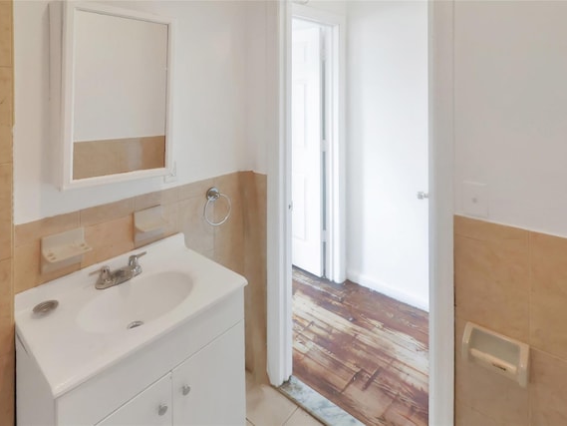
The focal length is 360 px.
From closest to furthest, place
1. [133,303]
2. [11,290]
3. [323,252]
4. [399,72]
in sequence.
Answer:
[11,290], [133,303], [399,72], [323,252]

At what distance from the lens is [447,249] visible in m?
1.26

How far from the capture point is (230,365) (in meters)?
1.32

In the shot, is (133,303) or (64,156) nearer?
(64,156)

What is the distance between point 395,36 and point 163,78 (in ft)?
5.83

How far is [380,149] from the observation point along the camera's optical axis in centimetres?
270

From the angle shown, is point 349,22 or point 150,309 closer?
point 150,309

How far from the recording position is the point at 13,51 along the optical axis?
0.99m

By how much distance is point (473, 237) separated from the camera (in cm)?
121

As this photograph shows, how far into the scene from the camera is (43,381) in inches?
34.4

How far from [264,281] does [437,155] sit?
1.06 metres

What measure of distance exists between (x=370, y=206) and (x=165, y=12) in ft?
6.46

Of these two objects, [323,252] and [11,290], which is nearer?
[11,290]

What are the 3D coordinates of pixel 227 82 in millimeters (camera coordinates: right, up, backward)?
(-267, 621, -1724)

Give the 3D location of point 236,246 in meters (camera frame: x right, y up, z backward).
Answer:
(-0.25, -0.18, -1.90)

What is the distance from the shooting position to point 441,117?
122 centimetres

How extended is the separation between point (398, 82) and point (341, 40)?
539 millimetres

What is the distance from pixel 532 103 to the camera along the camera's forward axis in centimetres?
106

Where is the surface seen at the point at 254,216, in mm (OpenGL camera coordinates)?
(-151, -21, -1884)

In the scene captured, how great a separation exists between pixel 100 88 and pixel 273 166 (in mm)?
803

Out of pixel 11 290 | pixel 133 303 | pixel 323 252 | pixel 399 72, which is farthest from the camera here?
pixel 323 252

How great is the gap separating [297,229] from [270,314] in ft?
4.65

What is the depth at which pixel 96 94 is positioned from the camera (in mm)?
1189
